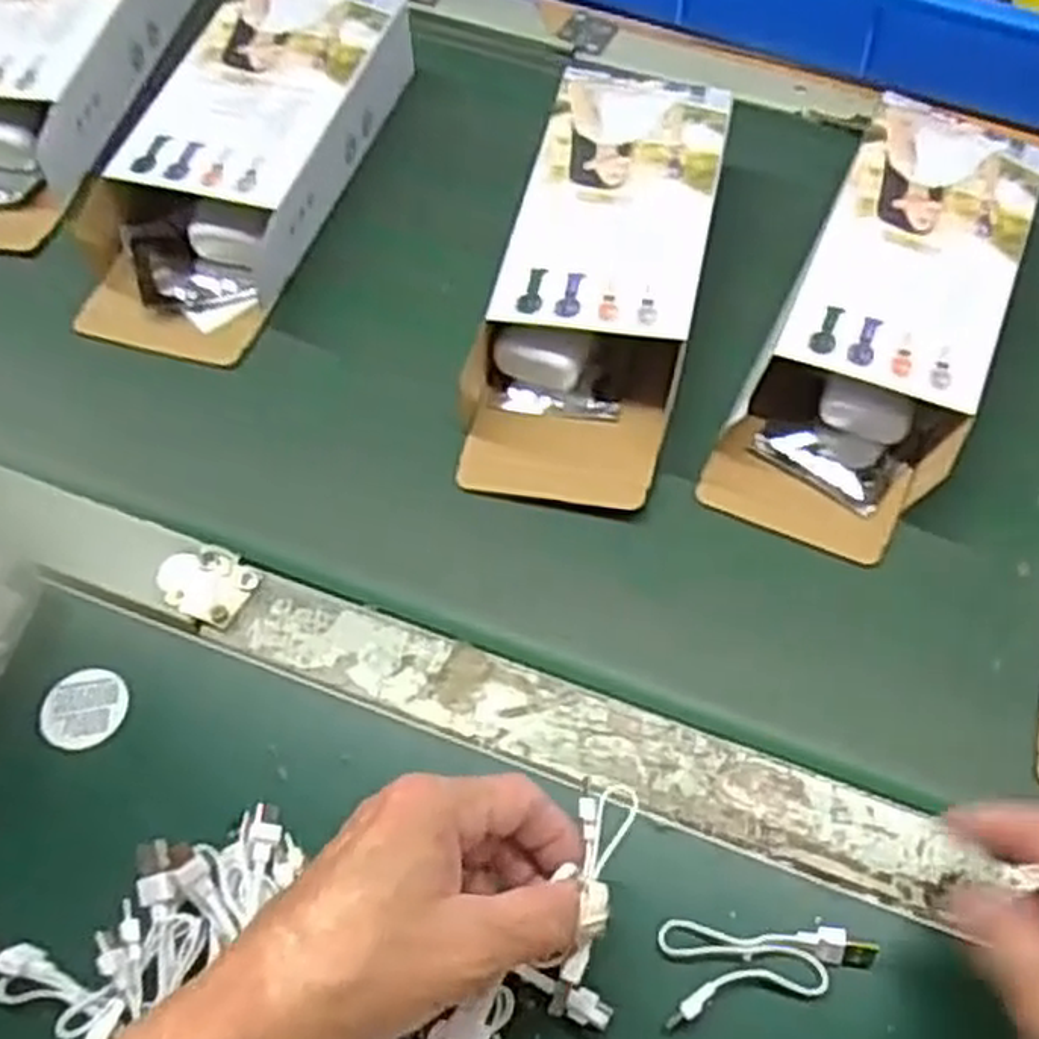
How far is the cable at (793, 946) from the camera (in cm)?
38.7
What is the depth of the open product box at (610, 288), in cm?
54.7
